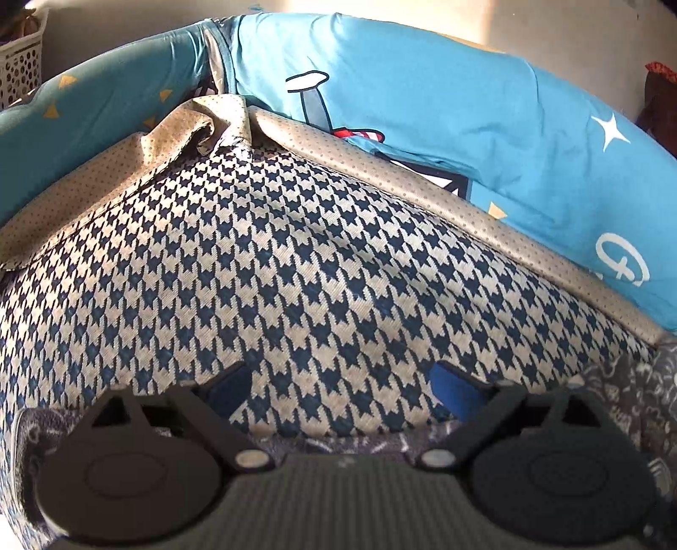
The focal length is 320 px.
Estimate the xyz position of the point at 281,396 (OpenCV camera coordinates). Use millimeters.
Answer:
(-40, 67, 189)

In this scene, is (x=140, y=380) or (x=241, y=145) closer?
(x=140, y=380)

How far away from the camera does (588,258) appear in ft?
0.822

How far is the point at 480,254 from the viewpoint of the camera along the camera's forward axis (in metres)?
0.263

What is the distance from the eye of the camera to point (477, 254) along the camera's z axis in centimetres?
26.2

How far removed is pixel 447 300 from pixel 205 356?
0.180m

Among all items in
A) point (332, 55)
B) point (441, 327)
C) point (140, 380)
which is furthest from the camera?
point (332, 55)

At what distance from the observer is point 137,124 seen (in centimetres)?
29.0

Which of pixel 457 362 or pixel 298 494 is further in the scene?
pixel 457 362

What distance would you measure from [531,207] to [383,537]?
12.43 inches

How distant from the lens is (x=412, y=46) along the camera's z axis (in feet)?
0.820

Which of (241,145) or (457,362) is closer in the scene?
(457,362)

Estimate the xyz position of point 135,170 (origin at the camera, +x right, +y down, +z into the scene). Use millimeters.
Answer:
(-254, -145, 299)

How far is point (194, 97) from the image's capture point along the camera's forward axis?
0.338 metres

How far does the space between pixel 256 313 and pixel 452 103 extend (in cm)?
26.7

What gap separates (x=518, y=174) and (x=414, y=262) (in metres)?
0.144

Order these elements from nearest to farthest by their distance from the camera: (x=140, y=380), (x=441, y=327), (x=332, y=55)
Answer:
(x=140, y=380), (x=441, y=327), (x=332, y=55)

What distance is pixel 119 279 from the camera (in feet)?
0.705

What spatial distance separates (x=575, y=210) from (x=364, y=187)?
0.725 ft

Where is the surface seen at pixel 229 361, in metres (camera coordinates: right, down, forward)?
(-0.076, 0.047, 0.195)

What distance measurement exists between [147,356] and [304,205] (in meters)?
0.191

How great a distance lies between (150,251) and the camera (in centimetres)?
23.6

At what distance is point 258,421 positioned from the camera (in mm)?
176
